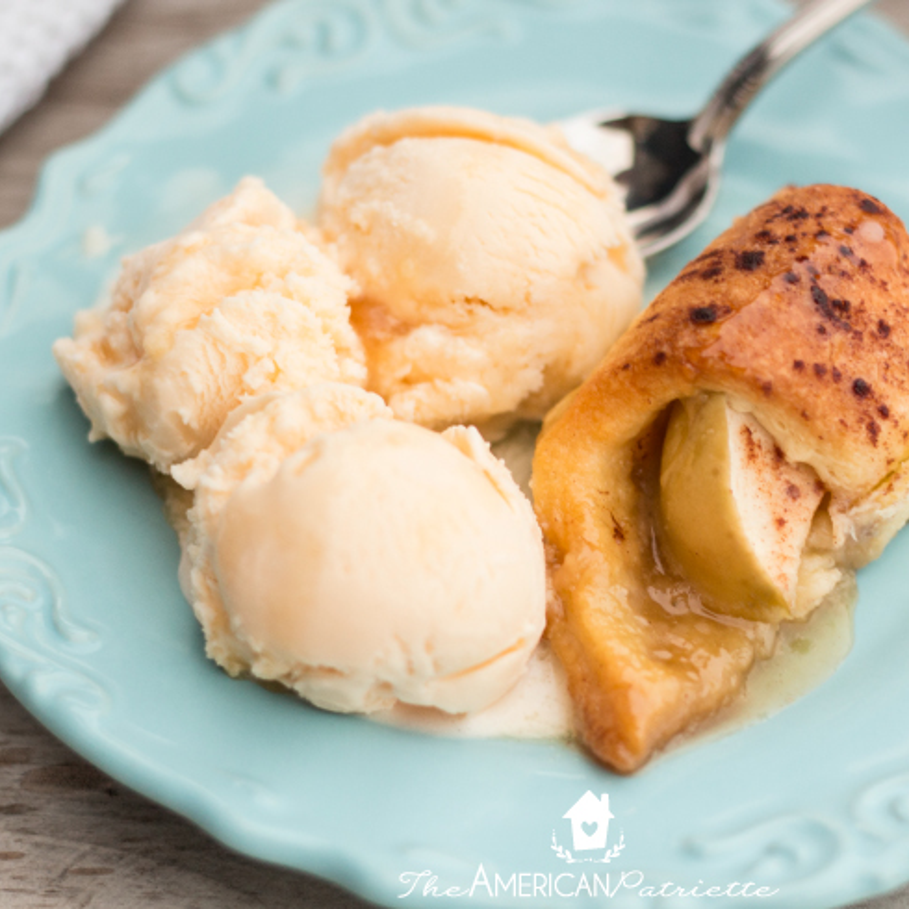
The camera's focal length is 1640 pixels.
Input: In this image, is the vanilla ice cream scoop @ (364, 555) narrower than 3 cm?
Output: nope
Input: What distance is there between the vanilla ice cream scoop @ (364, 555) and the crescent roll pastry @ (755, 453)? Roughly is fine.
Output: 6 cm
